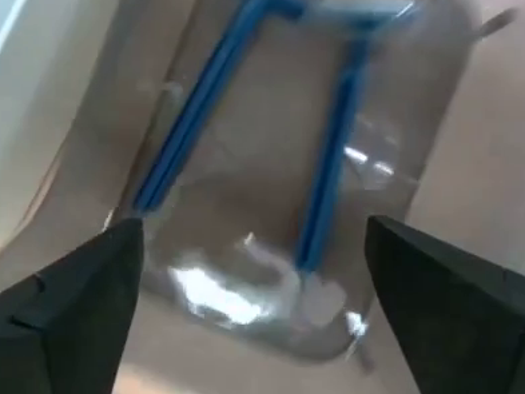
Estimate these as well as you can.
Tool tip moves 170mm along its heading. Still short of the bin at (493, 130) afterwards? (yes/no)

no

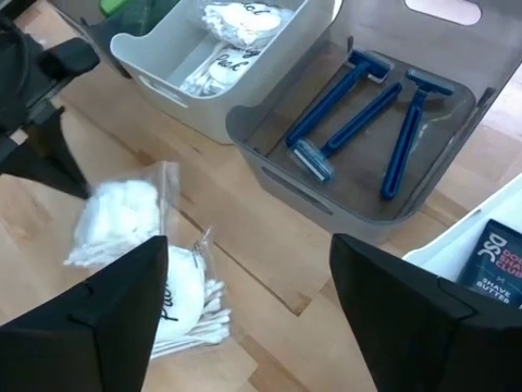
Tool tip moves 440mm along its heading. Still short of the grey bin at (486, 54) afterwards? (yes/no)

no

